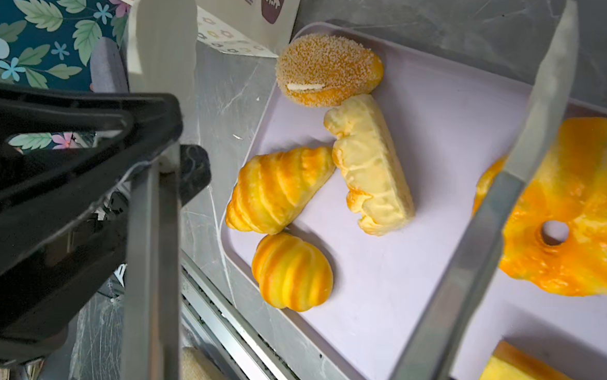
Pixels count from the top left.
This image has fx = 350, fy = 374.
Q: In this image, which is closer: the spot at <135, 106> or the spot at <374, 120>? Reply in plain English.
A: The nearer one is the spot at <135, 106>.
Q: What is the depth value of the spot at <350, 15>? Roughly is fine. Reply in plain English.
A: Maybe 359 millimetres.
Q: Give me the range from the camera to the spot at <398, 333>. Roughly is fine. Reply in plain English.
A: Depth: 309 millimetres.
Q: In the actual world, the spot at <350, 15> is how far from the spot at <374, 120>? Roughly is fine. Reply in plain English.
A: Approximately 139 millimetres.
